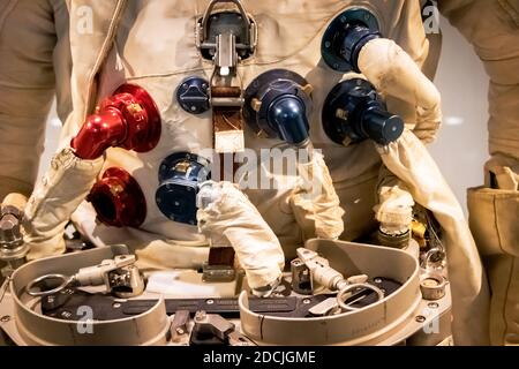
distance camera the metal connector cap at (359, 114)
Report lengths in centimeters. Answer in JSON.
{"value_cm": 119.7}
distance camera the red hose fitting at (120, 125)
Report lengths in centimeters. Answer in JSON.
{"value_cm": 117.6}
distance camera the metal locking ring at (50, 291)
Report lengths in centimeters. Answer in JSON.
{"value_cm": 117.8}
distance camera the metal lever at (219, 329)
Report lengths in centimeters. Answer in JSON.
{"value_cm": 112.5}
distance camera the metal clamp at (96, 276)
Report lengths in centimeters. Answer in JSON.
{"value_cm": 118.5}
